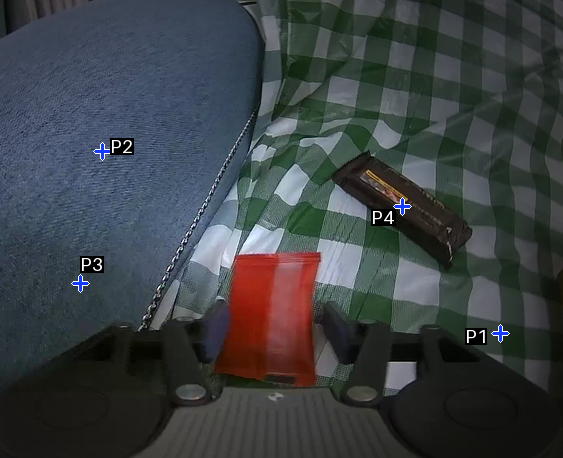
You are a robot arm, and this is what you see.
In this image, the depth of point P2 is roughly 85 mm.
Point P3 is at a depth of 78 mm.
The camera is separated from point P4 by 207 mm.
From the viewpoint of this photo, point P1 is 156 mm away.
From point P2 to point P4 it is 196 mm.
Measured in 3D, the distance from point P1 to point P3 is 245 mm.
